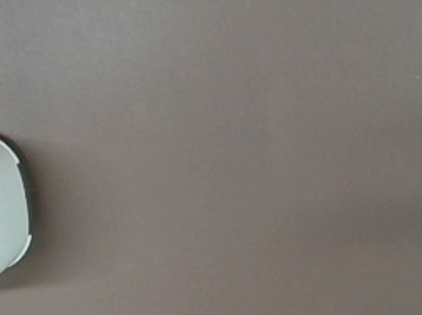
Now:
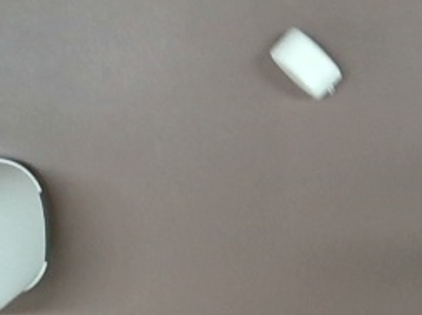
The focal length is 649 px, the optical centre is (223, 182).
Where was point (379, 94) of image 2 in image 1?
[360, 38]
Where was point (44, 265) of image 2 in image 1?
[28, 239]
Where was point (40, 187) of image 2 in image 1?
[18, 159]
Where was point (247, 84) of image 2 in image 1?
[223, 37]
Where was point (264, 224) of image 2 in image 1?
[250, 180]
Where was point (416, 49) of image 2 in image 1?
out of view
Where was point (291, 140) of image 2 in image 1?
[272, 93]
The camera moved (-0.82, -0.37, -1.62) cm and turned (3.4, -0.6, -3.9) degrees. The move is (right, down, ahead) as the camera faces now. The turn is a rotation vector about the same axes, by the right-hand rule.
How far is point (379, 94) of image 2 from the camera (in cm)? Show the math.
Match in image 1: (360, 38)
Lens distortion: small
Corrected for the turn = (360, 38) rotated by (-3.4, 0.6, 3.9) degrees = (374, 87)
Shift in y = 87 − 94 = -7 px, too small to triangulate
Depth by eye ≈ 61.3 cm
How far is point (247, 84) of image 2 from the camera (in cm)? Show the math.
Match in image 1: (223, 37)
Lens distortion: small
Corrected for the turn = (223, 37) rotated by (-3.4, 0.6, 3.9) degrees = (238, 77)
Shift in x = 238 − 247 = -9 px, too small to triangulate
Depth by eye ≈ 61.7 cm
